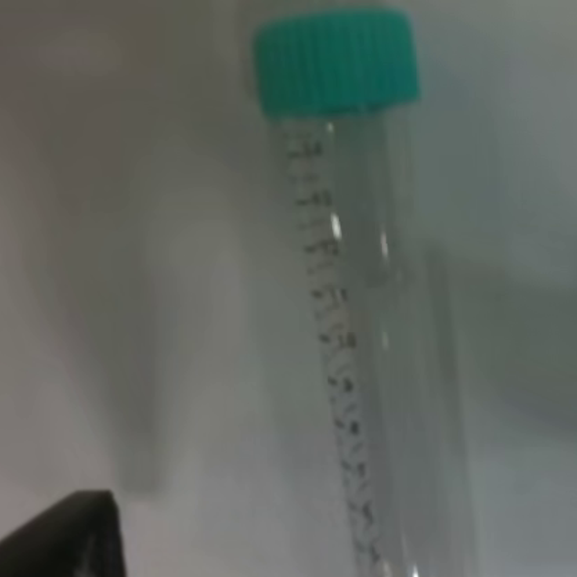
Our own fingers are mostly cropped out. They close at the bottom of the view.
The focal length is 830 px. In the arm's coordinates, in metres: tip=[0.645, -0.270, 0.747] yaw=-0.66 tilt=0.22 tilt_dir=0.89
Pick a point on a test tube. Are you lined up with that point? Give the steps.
Test tube: at (368, 347)
Spot straight below the gripper: (440, 500)
Offset right in the image ~ -0.011 m
Offset up in the image ~ 0.026 m
Image right, in the arm's axes = (cos(yaw), sin(yaw)) = (cos(-0.66), sin(-0.66)) = (0.790, -0.613)
Image up, in the arm's axes = (-sin(yaw), cos(yaw)) = (0.613, 0.790)
Move = offset right * image right + offset up * image up = -0.011 * (0.790, -0.613) + 0.026 * (0.613, 0.790) = (0.007, 0.027) m
Goal = tip + move = (0.645, -0.270) + (0.007, 0.027) = (0.652, -0.243) m
Distance to move = sqrt(0.007**2 + 0.027**2) = 0.028 m
Lined up (within 0.02 m)? 0.028 >= 0.02, so no
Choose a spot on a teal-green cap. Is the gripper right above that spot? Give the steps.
Teal-green cap: at (336, 62)
Spot straight below the gripper: (440, 500)
Offset right in the image ~ -0.015 m
Offset up in the image ~ 0.068 m
Image right, in the arm's axes = (cos(yaw), sin(yaw)) = (cos(-0.66), sin(-0.66)) = (0.790, -0.613)
Image up, in the arm's axes = (-sin(yaw), cos(yaw)) = (0.613, 0.790)
Move = offset right * image right + offset up * image up = -0.015 * (0.790, -0.613) + 0.068 * (0.613, 0.790) = (0.030, 0.063) m
Goal = tip + move = (0.645, -0.270) + (0.030, 0.063) = (0.675, -0.207) m
Distance to move = sqrt(0.030**2 + 0.063**2) = 0.070 m
Lined up (within 0.02 m)? 0.070 >= 0.02, so no
